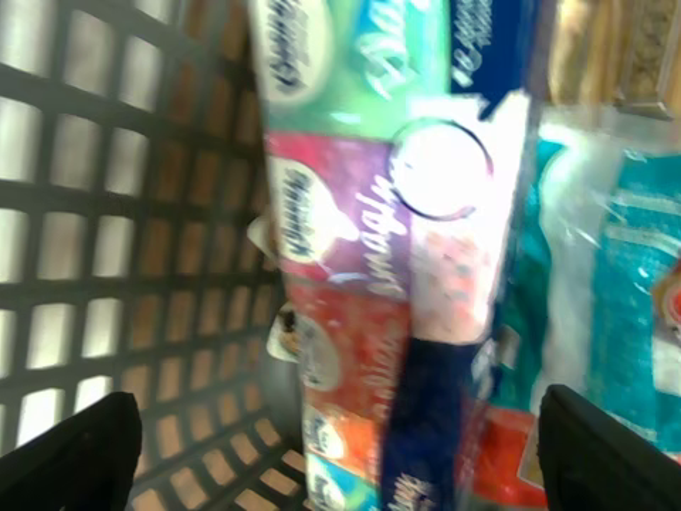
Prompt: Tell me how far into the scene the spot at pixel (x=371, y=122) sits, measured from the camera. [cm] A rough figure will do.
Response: 12 cm

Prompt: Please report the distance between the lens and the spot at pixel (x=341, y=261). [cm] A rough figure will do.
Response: 14 cm

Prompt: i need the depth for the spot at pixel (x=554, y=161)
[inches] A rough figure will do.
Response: 7 in

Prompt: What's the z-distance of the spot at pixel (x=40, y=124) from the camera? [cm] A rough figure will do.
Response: 15 cm

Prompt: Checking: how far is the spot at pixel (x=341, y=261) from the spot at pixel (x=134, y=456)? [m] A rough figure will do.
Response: 0.07 m

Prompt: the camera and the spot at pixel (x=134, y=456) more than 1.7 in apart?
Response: Yes

